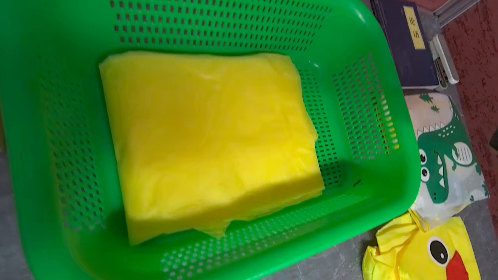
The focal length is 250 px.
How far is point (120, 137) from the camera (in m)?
0.240
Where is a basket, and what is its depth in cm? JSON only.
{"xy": [40, 25], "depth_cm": 17.4}
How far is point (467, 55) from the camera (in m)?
0.632
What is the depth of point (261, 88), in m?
0.309
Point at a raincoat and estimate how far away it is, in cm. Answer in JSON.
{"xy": [207, 137], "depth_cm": 26.9}
